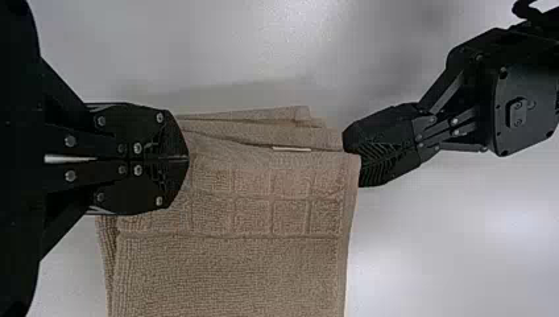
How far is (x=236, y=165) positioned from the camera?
214mm

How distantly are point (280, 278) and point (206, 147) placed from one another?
0.403 feet

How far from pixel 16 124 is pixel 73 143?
0.019 m

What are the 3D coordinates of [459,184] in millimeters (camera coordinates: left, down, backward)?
(-206, 32, -333)

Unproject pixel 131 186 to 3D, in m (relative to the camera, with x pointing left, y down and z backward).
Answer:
(0.077, 0.015, -0.144)

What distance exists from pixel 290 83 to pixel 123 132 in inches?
5.51

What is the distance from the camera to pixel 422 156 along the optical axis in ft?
0.758

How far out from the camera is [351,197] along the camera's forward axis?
24.0cm

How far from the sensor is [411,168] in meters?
0.235

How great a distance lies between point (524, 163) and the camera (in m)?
0.374

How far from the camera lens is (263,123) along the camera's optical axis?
226mm

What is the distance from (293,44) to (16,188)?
201 mm

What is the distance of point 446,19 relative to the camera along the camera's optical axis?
0.292 meters

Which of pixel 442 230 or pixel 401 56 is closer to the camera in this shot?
pixel 401 56

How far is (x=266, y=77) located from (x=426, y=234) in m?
0.251

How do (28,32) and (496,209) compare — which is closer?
(28,32)

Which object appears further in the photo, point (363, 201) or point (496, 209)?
point (496, 209)

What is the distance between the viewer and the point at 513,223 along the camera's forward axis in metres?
0.384

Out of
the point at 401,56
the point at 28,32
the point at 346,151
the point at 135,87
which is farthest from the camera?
the point at 401,56

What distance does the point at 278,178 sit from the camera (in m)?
0.224

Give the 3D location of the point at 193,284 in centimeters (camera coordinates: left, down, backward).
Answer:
(6.8, 9.6, -21.4)

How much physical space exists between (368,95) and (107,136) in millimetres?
219

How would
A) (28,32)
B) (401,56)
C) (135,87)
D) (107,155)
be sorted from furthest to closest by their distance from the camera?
(401,56) → (135,87) → (107,155) → (28,32)
